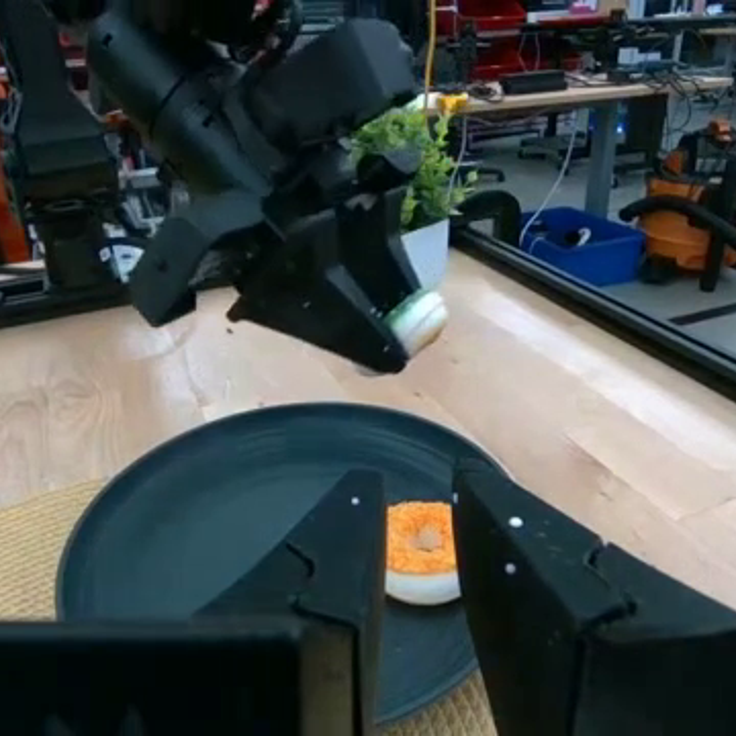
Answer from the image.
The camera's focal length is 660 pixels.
fingers to the black plate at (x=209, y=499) forward along the gripper's axis:
18.9cm
the black plate horizontal side vs hand:
left
fingers-to-black plate vertical offset, tool frame:
down 11.9cm
